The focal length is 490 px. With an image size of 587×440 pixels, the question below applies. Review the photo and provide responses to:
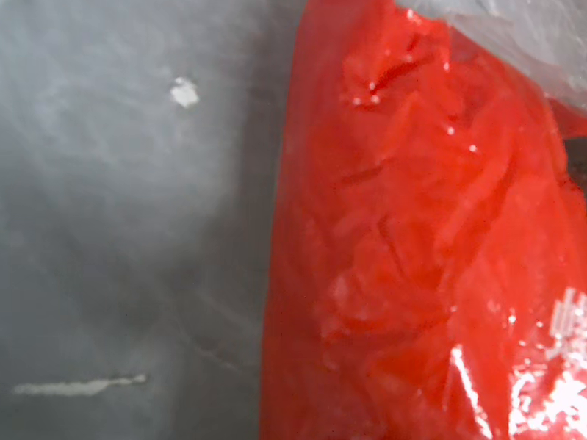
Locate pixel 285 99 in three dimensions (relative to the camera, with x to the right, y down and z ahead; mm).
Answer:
(0, -23, 108)

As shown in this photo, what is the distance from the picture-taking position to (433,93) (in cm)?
8.1

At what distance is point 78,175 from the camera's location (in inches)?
3.70

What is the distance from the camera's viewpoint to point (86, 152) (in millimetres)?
95

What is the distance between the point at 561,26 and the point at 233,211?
117 mm

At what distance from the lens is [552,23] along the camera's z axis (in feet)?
0.466

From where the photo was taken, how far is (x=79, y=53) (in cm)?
9.5

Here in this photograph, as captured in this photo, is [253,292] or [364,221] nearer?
[364,221]

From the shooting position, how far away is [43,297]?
0.091 m

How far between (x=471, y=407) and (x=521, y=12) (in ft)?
0.379

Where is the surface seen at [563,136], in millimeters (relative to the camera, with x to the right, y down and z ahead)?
(58, -17, 96)

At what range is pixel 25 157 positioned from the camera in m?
0.092

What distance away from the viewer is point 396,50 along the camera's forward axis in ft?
0.271

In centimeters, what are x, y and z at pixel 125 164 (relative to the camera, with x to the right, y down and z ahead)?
(-2.8, -0.9, 9.7)

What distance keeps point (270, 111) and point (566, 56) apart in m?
0.101

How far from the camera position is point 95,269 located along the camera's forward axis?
94 millimetres

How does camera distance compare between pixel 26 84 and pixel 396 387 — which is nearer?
pixel 396 387

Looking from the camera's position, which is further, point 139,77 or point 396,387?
point 139,77

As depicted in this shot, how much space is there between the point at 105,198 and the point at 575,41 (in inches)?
5.54

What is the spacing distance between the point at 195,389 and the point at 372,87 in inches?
2.43

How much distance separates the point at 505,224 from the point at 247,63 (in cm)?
6.0
